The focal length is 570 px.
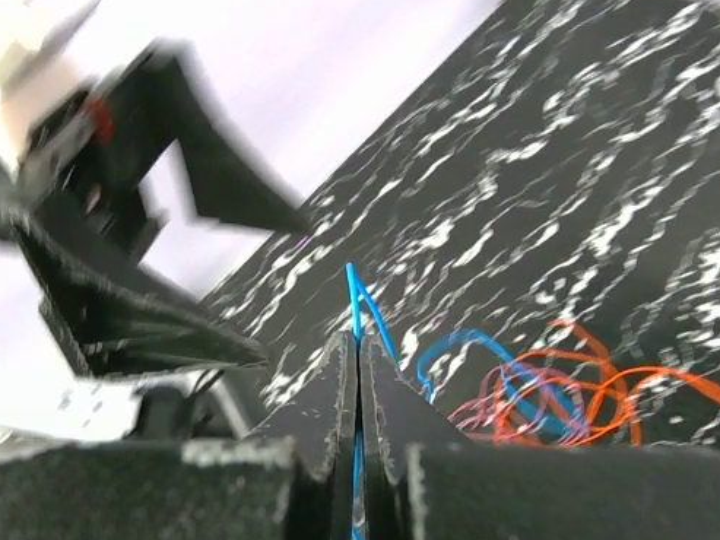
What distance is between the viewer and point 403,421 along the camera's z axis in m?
0.088

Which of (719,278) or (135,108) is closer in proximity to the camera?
(135,108)

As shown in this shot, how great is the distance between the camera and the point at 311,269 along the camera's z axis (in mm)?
771

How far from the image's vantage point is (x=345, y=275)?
733 mm

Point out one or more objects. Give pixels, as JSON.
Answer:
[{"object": "blue cable", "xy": [355, 298]}]

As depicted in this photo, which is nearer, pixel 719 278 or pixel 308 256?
pixel 719 278

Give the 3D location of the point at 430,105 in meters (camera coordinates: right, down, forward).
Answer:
(0.100, -0.234, 0.813)

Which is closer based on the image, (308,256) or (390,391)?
(390,391)

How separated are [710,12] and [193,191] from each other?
644 mm

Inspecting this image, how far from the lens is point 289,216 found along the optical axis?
12.17 inches

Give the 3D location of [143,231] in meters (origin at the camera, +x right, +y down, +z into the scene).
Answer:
(-0.109, -0.020, 0.288)

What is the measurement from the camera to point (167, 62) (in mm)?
261

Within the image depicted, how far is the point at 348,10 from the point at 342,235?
0.321 m

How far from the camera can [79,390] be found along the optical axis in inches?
21.52

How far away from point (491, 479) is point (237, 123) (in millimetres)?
829

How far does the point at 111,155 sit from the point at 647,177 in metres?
0.521

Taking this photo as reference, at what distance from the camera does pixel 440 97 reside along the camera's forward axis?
31.92 inches

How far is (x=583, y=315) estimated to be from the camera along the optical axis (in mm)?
541
